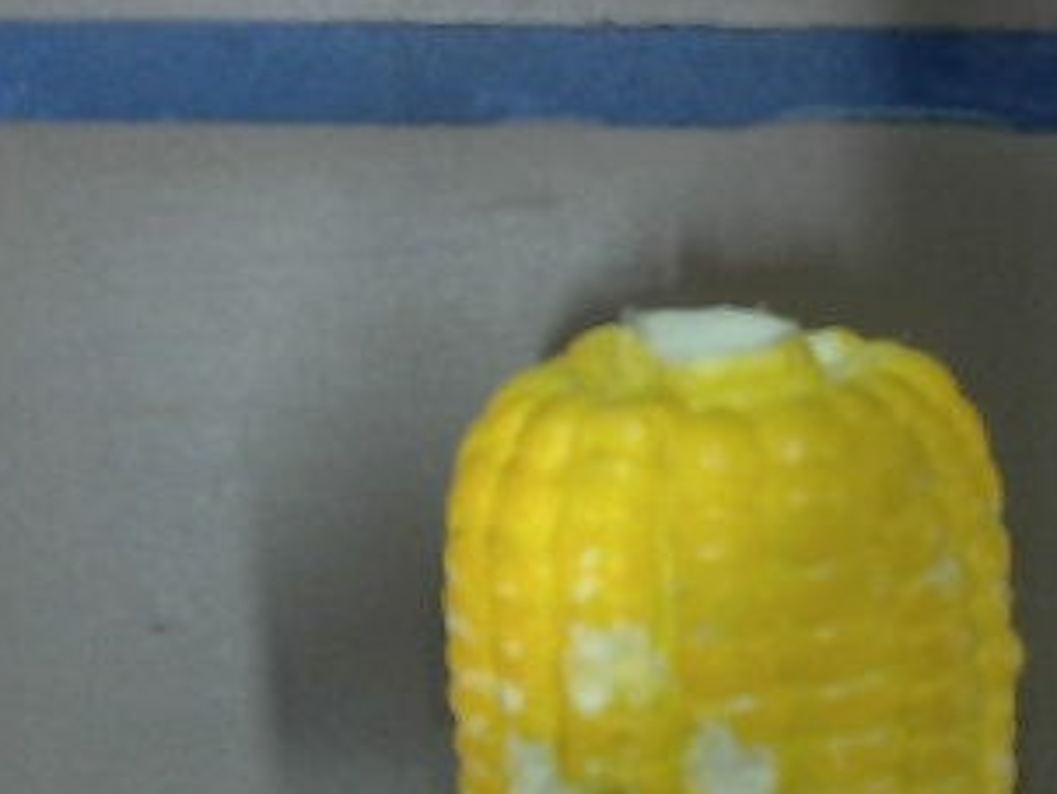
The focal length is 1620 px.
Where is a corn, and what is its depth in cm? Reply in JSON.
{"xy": [733, 641], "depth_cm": 12.5}
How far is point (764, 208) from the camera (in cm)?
16.3
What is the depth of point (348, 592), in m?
0.172
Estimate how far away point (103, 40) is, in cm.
15.9
